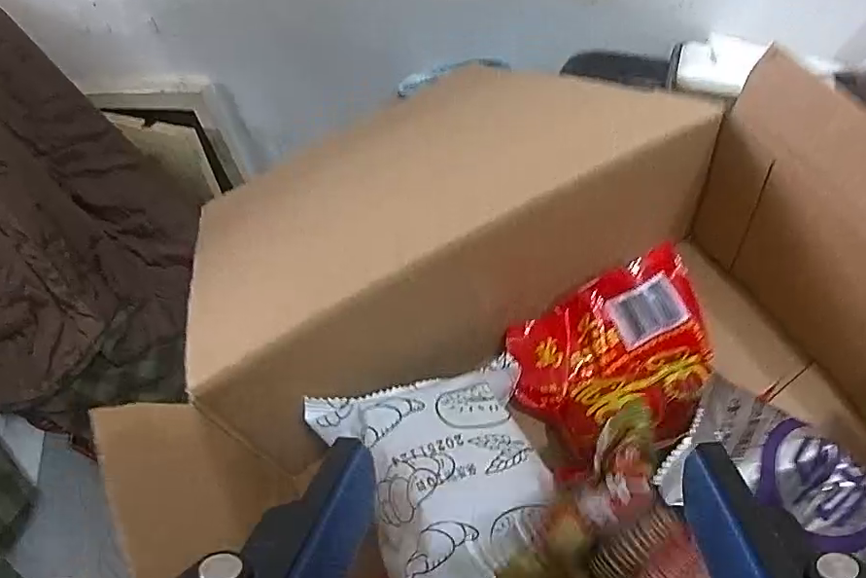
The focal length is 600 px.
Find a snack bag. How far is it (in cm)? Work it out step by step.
Location: (624, 339)
Opposite edges: (531, 413), (702, 326)
Size in the image = √((702 - 531)² + (413 - 326)²) = 192 px
Actual size ≈ 8.1 cm
Depth = focal length · actual size / size in the image = 600 · 8.1 / 192 = 25.3 cm
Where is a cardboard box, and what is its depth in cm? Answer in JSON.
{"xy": [381, 260], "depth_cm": 19.7}
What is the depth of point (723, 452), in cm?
10.9
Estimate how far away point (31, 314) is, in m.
0.442
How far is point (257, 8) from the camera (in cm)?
51.0
